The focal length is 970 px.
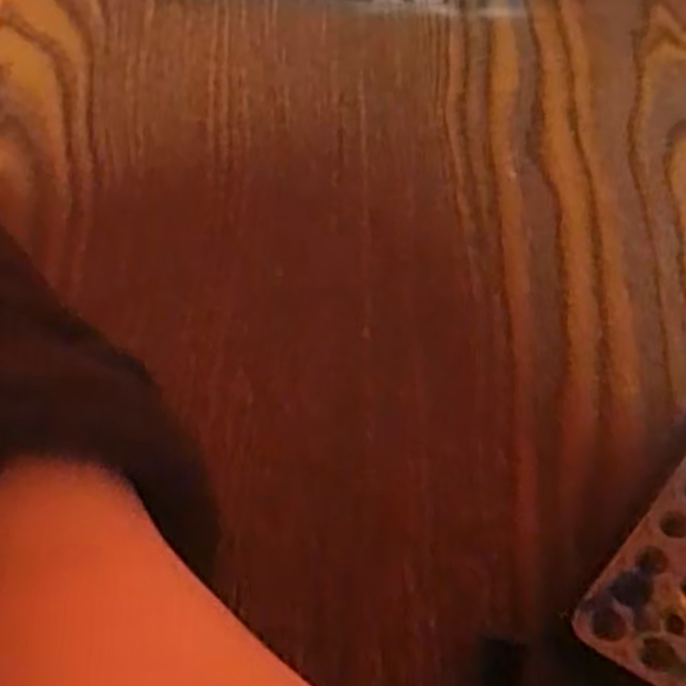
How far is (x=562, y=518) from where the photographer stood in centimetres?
19.7

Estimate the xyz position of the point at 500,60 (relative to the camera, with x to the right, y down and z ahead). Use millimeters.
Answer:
(47, -83, 290)

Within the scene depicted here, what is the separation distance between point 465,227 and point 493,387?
0.171ft

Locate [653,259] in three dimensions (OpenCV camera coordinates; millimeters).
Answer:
(78, -20, 237)

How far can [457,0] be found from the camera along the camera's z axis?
310 millimetres

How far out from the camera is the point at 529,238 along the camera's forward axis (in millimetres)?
249

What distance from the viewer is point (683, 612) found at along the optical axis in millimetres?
170

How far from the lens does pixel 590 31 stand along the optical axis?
290mm

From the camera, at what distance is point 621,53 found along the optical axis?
28.5 cm

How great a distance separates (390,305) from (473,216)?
3.6cm

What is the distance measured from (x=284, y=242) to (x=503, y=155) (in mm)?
65

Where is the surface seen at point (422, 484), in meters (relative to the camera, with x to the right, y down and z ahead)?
(0.018, 0.032, 0.214)

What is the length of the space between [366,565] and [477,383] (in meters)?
0.05

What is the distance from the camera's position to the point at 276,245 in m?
0.26

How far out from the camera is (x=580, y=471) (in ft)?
0.67

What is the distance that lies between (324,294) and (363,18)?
0.363 feet

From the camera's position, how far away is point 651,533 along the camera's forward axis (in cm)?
18.1
